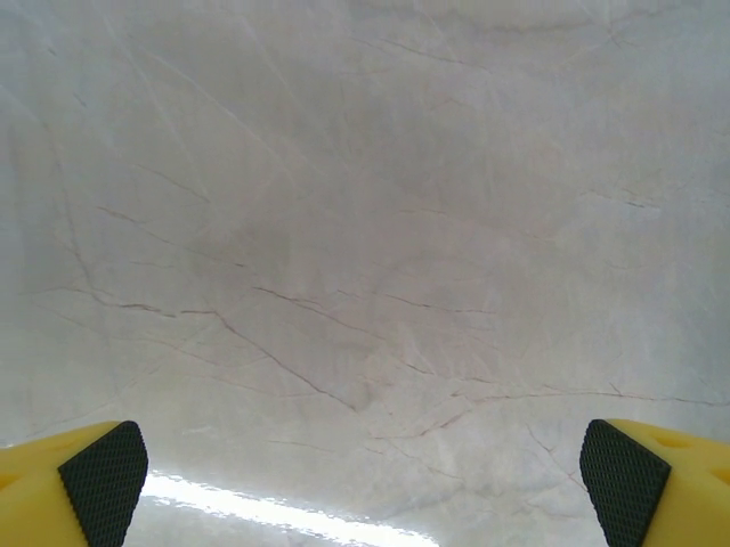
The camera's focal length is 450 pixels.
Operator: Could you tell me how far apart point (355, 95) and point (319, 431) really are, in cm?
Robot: 11.8
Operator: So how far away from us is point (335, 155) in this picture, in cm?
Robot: 15.5
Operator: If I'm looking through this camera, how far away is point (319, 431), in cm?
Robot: 15.6
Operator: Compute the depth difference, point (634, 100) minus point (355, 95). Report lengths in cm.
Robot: 2.9
